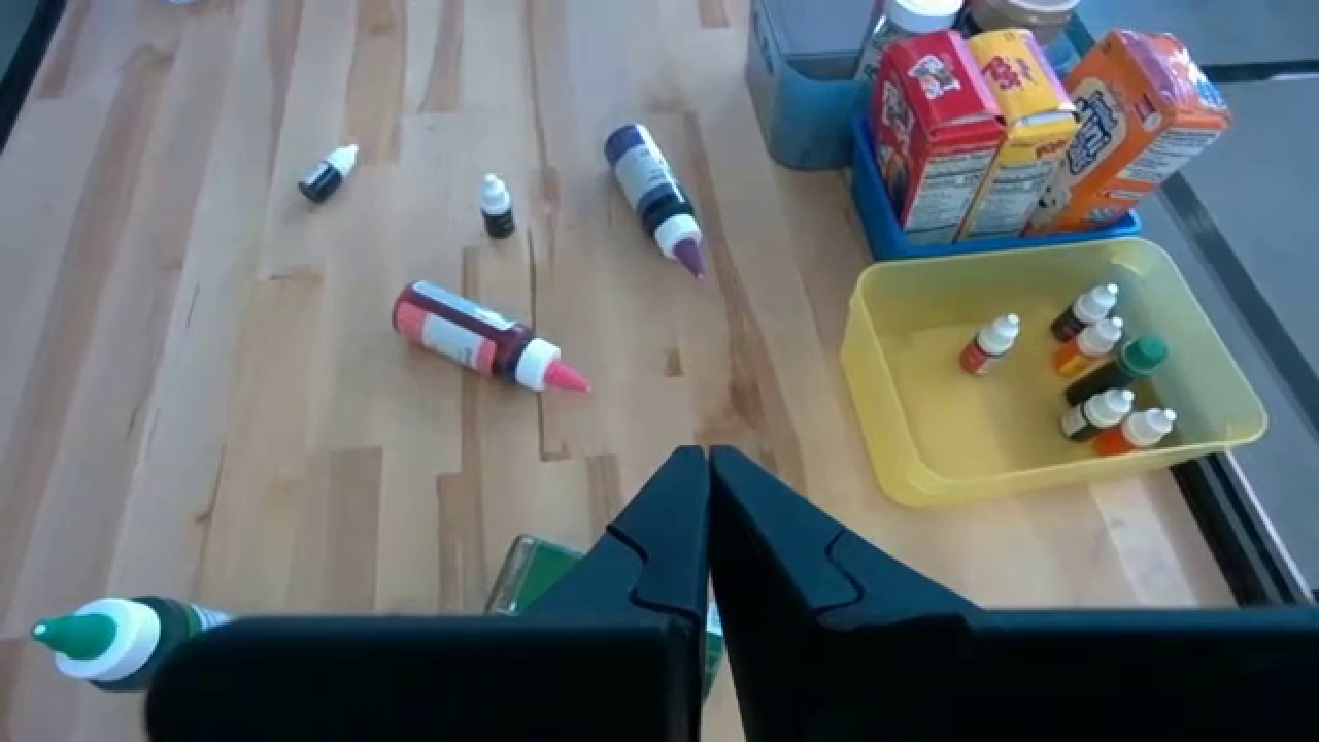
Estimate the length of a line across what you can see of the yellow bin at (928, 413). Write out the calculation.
True size ≈ 19.2 cm
Edges: (850, 394), (1221, 338)
Size in the image = sqrt((1221 - 850)^2 + (394 - 338)^2) = 375 px
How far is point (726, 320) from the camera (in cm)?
41.9
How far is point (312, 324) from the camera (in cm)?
40.8
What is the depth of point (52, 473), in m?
0.359
